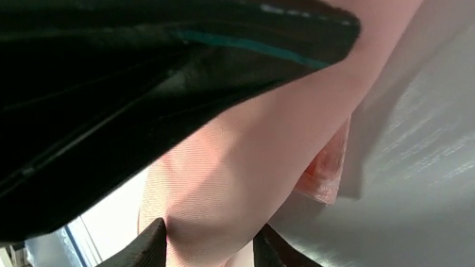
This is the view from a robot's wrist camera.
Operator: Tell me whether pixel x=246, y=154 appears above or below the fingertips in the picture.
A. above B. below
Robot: A
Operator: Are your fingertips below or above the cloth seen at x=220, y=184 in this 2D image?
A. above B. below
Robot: B
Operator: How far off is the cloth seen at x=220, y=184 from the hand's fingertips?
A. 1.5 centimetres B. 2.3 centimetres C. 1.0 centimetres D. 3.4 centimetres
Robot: D
